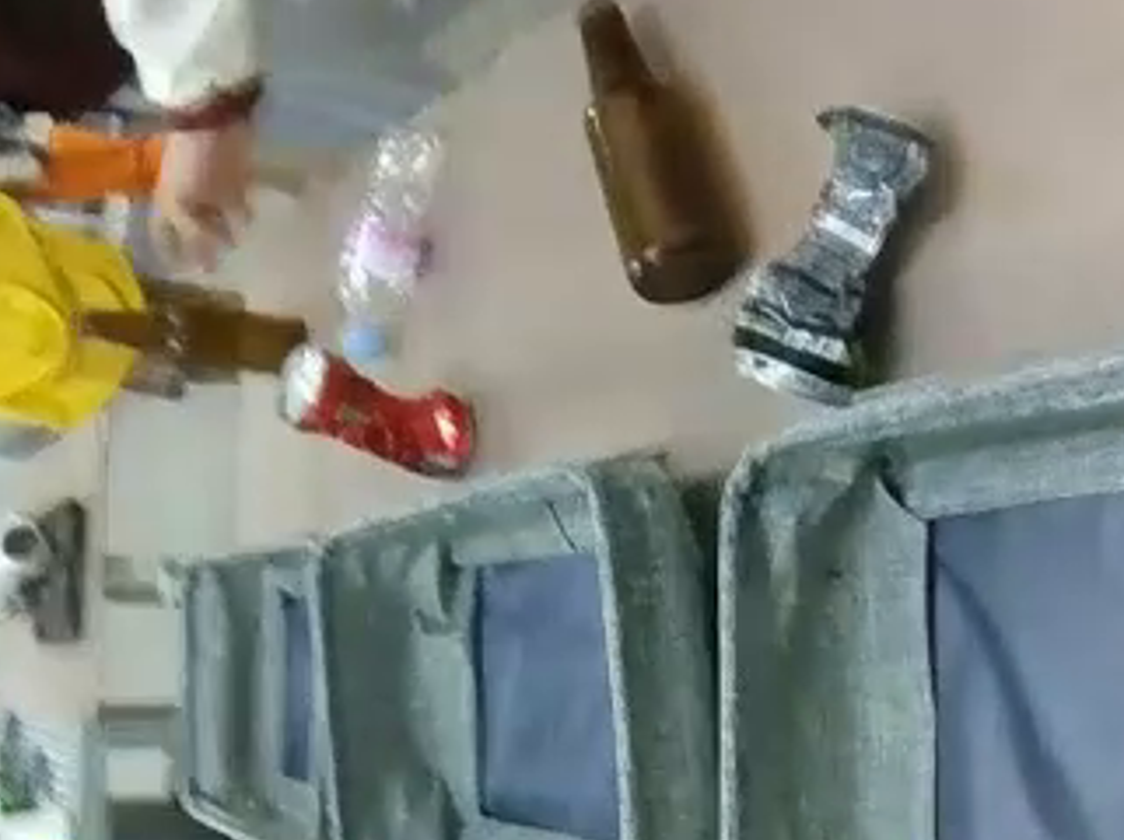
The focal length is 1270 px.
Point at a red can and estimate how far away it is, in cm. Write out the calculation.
Position in the image: (421, 432)
Edges: (280, 378), (475, 446)
Size in the image = √((475 − 280)² + (446 − 378)²) = 207 px
Physical size ≈ 13.3 cm
Depth = focal length × physical size ÷ size in the image = 1270 × 13.3 ÷ 207 = 81.6 cm
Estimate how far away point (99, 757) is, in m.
2.262
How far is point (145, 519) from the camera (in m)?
2.384
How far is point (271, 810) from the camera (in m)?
1.041
